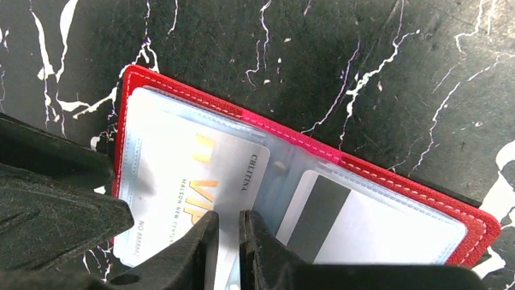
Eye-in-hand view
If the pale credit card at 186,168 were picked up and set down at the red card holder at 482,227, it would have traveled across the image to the right.
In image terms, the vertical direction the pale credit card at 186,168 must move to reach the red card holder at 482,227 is down.
